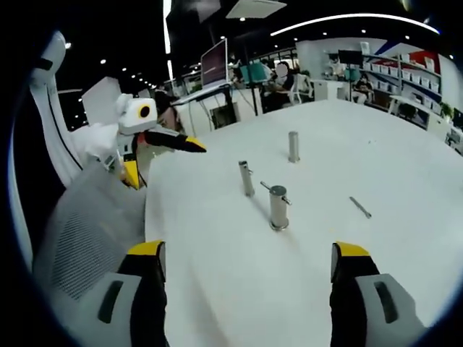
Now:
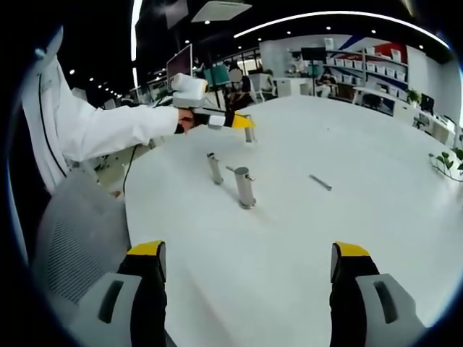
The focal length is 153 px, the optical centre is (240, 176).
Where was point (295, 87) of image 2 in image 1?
[332, 91]
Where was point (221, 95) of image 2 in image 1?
[258, 93]
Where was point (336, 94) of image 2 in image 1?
[372, 101]
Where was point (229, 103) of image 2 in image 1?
[265, 101]
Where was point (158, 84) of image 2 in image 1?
[194, 77]
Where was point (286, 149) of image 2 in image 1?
[326, 162]
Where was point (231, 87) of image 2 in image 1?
[268, 86]
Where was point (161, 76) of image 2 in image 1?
[197, 70]
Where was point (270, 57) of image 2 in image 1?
[307, 58]
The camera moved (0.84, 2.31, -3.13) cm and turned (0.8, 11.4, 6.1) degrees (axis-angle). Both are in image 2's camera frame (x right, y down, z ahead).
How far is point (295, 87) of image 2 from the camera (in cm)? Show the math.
Match in image 1: (332, 91)
Lens distortion: too large to triangulate
Depth ≈ 284.9 cm
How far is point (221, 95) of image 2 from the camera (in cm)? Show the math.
Match in image 1: (258, 93)
Lens distortion: too large to triangulate
Depth ≈ 204.9 cm
